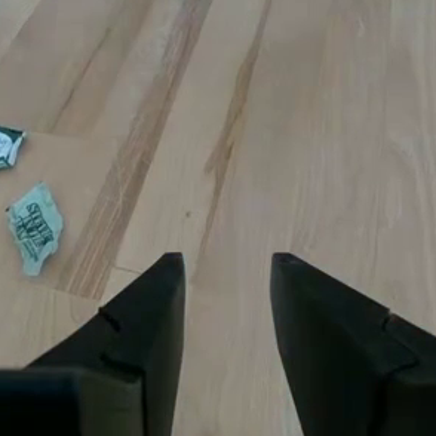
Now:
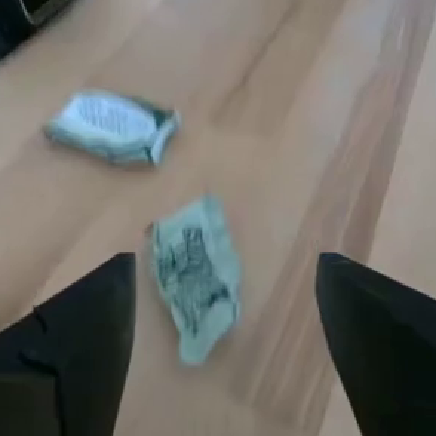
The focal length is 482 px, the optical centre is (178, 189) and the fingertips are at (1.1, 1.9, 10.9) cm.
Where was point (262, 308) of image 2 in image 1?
[76, 240]
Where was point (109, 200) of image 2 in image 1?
out of view
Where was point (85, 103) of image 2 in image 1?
out of view
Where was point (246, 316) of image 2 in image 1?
[66, 245]
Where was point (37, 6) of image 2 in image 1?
out of view
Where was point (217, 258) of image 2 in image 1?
[48, 218]
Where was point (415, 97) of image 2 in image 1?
[179, 92]
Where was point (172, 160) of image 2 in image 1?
[23, 161]
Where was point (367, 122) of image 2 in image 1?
[146, 116]
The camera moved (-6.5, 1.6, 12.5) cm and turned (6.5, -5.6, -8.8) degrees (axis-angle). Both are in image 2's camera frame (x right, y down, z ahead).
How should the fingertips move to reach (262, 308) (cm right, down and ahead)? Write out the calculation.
Match in image 1: (76, 240)
Lens distortion: small
Without the rotation = (76, 240) rotated by (-6.5, 5.6, 8.8) degrees = (112, 282)
Disparity in x = 112 - 262 = -150 px
Pixels from centre = 112 - 178 = -66 px
Depth = (focal length × move right - pixels from centre × move ahead) / disparity = (482 × (-6.5) - (-66) × 12.5) / (-150) = (-3133 - (-825)) / (-150) = -2308 / (-150) = 15.4 cm
Right of the camera = (x - centre x) × depth / focal length = (262 - 178) × 15.4 / 482 = 2.7 cm
Down from the camera = (y - centre y) × depth / focal length = (308 - 189) × 15.4 / 482 = 3.8 cm
From the fingertips = (right, down, depth) - fingertips = (2.7, 3.8, 15.4) - (1.1, 1.9, 10.9) = (1.6, 1.9, 4.5) cm
Would the fingertips close on that exact spot? no
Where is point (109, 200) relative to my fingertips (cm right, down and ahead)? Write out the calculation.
Match in image 1: out of view, so can't triangulate
Estimated depth ≈ 18.0 cm
Right of the camera = (x - centre x) × depth / focal length = (109 - 178) × 18.0 / 482 = -2.6 cm
Down from the camera = (y - centre y) × depth / focal length = (200 - 189) × 18.0 / 482 = 0.4 cm
From the fingertips = (right, down, depth) - fingertips = (-2.6, 0.4, 18.0) - (1.1, 1.9, 10.9) = (-3.7, -1.5, 7.1) cm
Would the fingertips close on that exact spot? no
